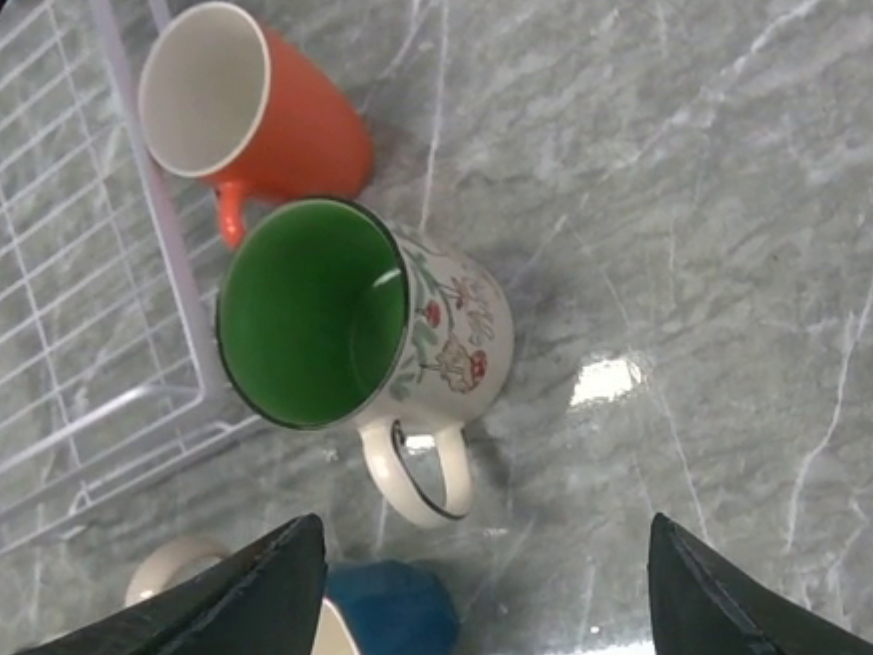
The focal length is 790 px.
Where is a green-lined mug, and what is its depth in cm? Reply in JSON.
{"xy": [359, 325], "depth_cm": 43.8}
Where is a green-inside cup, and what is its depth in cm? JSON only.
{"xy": [315, 297], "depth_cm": 40.0}
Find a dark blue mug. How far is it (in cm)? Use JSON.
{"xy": [389, 621], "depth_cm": 35.2}
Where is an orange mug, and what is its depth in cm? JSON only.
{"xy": [269, 115], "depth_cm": 36.4}
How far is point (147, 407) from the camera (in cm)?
52.1
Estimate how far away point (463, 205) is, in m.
0.429
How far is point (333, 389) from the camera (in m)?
0.408
